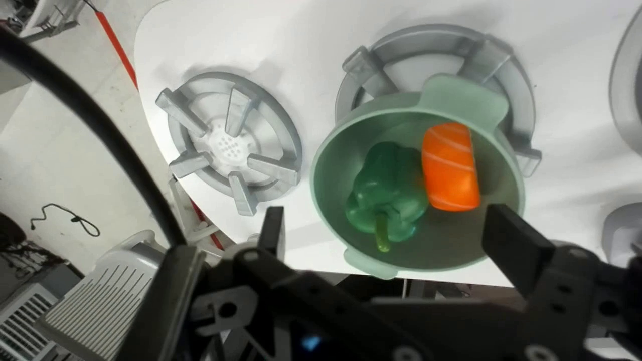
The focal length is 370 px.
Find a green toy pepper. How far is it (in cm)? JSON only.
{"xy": [383, 192], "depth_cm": 20.6}
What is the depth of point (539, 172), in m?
0.254
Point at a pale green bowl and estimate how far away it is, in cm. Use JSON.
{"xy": [334, 168], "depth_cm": 24.2}
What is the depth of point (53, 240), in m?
2.854
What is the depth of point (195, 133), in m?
0.319
